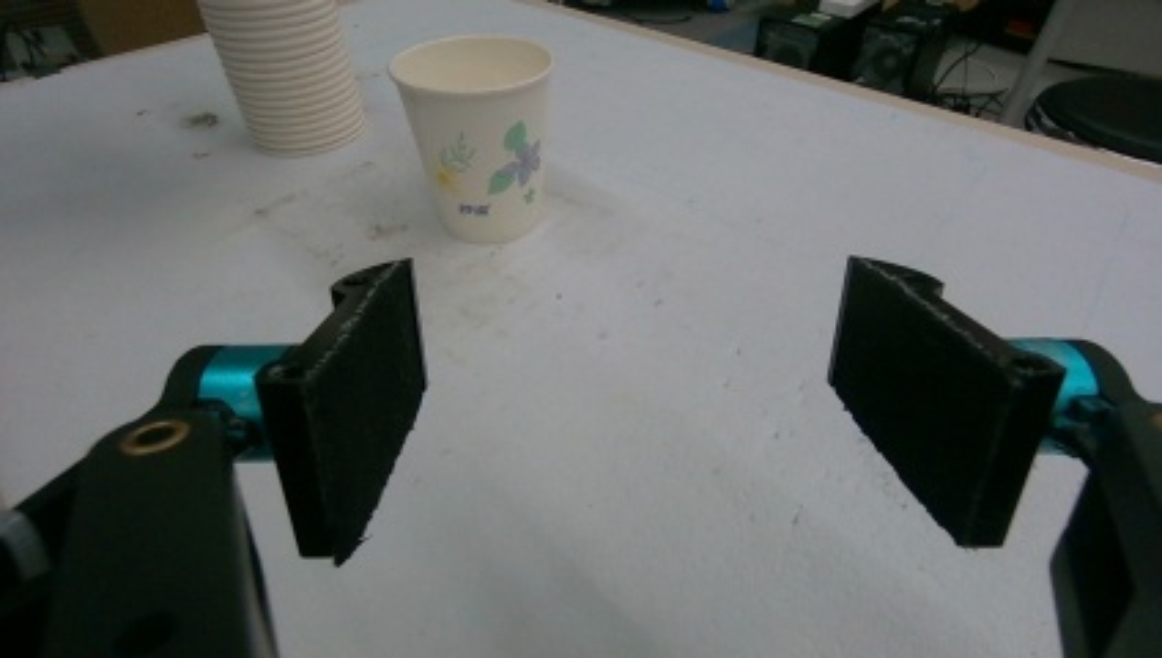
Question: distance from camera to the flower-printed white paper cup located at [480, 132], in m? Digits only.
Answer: 0.253

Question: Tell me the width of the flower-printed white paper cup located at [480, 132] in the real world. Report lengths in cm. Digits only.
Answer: 5.9

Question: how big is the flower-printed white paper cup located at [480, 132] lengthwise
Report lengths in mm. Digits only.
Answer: 100

